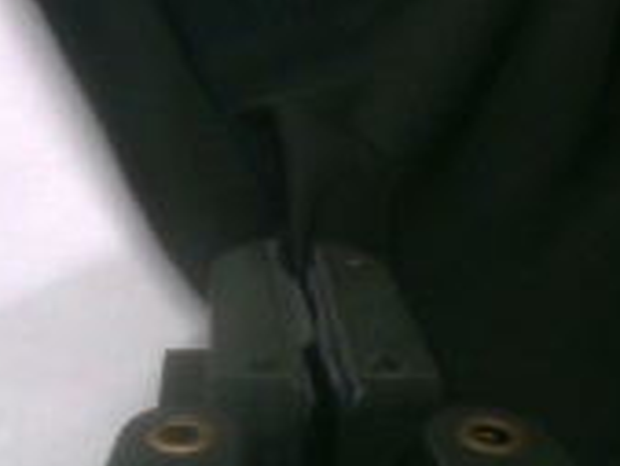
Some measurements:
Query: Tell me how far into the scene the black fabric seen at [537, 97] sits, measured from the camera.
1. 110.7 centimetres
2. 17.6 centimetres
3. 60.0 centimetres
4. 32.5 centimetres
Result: 2.
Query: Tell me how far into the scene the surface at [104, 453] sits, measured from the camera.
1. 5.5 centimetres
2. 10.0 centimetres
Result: 2.
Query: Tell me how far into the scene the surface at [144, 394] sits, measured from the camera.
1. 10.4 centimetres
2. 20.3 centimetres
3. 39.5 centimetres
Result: 1.
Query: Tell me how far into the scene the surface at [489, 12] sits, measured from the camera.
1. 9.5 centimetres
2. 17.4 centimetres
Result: 2.
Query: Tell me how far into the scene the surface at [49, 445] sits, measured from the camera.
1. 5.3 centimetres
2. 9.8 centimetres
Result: 2.
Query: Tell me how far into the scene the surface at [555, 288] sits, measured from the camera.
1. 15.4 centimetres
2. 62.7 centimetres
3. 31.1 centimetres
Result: 1.
